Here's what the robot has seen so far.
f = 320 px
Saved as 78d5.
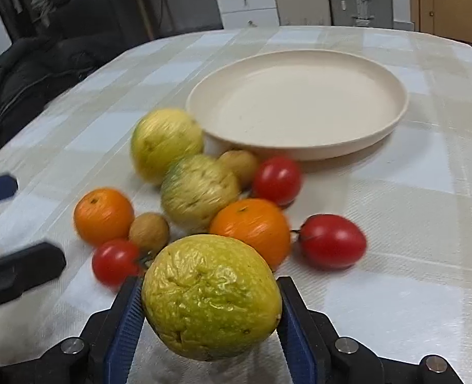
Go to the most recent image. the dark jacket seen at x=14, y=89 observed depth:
0.63 m
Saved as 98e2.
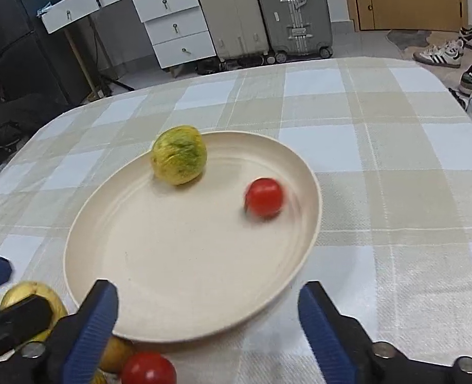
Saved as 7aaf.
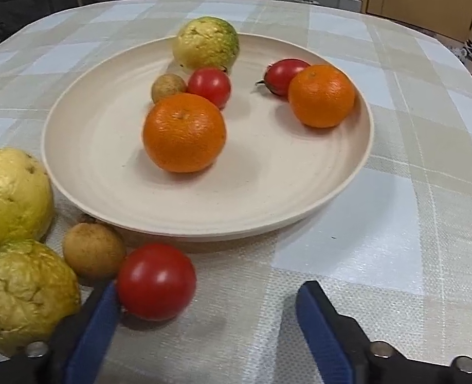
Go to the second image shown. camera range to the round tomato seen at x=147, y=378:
0.14 m
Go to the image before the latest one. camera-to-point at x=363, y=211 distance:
0.22 m
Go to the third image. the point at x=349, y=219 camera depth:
0.15 m
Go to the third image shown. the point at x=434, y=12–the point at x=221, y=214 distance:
2.40 m
